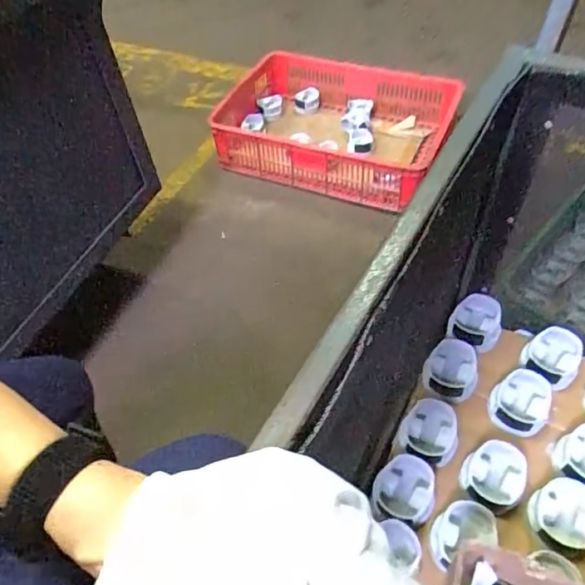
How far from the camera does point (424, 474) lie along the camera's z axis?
650 mm

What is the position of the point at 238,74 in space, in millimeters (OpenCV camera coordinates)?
(-183, -732, 1741)

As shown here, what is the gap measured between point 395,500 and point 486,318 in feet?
0.995

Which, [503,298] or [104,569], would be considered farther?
[503,298]

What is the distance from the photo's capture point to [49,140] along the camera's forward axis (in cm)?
92.3

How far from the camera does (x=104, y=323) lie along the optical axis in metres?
1.173

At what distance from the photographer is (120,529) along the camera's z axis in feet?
0.782

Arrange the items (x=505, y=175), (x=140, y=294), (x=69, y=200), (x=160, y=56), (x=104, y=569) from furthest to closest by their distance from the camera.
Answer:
(x=160, y=56) > (x=140, y=294) > (x=69, y=200) > (x=505, y=175) > (x=104, y=569)

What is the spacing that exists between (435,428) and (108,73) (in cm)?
71.8

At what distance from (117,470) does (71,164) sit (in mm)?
855

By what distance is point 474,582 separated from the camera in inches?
19.87

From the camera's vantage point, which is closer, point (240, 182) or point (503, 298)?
point (503, 298)

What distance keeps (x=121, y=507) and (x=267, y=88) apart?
173.6 cm

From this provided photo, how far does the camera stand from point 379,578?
243mm

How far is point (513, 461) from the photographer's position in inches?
25.45

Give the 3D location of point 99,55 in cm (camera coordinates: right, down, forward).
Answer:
(-30.4, -37.4, 81.7)

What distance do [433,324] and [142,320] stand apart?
27.09 inches

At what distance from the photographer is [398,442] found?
0.695 metres

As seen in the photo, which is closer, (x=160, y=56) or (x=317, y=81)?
(x=317, y=81)

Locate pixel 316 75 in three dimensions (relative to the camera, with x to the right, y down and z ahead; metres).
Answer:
(0.072, -0.663, 1.583)

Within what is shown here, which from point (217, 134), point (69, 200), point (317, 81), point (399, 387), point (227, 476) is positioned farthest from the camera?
point (317, 81)

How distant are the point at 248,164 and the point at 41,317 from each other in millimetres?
709

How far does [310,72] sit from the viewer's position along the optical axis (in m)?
1.604
